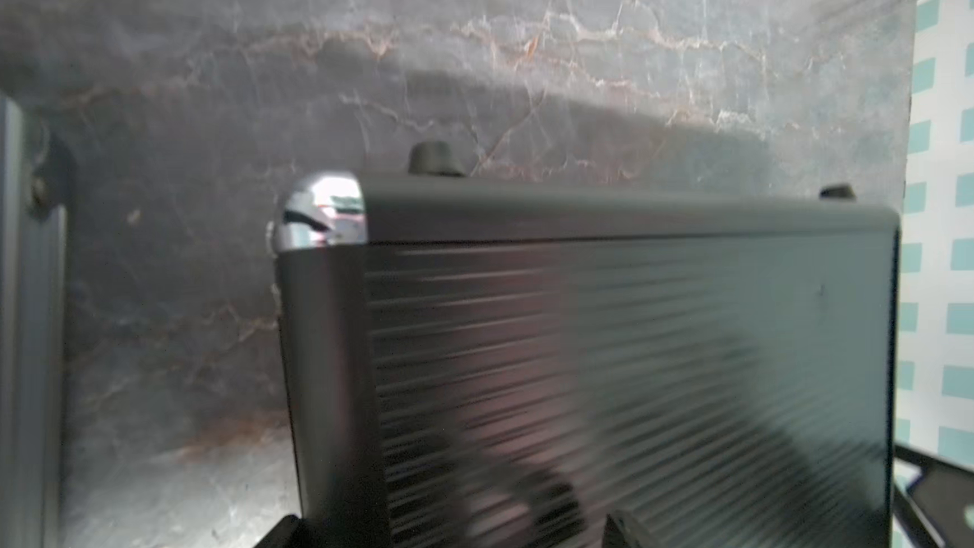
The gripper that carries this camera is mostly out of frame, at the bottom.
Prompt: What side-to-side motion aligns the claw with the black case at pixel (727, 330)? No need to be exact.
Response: right by 9 centimetres

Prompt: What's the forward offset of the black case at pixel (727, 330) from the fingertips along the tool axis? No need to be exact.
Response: about 5 centimetres

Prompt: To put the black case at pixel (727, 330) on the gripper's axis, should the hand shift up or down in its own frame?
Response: up

